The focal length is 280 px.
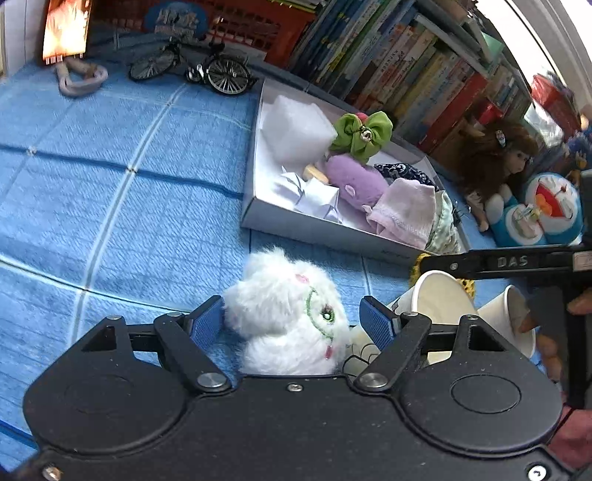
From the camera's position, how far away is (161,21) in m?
0.285

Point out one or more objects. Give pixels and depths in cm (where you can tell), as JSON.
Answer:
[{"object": "white fluffy plush", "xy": [284, 313], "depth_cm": 13.7}, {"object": "toy bicycle", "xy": [207, 70], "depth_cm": 31.3}, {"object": "blue cat plush", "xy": [543, 211]}, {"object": "purple plush", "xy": [355, 182], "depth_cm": 27.0}, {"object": "white tray", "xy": [313, 230], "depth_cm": 21.9}, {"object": "phone", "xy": [64, 29]}]

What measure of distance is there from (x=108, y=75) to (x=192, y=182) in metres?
0.217

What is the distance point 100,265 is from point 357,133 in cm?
27.0

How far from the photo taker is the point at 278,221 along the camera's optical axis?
0.682 feet

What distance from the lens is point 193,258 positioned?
18.0cm

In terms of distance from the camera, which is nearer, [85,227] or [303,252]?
[85,227]

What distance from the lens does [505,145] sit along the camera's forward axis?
42.5 cm

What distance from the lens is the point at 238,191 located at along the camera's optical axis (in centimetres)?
23.0

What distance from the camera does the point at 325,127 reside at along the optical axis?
0.901 feet

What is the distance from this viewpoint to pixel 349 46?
1.227 feet

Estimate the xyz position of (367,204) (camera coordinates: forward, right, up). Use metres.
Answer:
(0.270, 0.073, 0.029)

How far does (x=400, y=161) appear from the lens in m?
0.435

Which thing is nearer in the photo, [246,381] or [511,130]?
[246,381]

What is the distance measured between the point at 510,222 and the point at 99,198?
64.6cm

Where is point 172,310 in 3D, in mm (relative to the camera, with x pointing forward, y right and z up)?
(155, -75, -48)

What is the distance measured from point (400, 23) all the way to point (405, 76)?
11.2cm

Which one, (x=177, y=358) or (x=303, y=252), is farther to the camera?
(x=303, y=252)
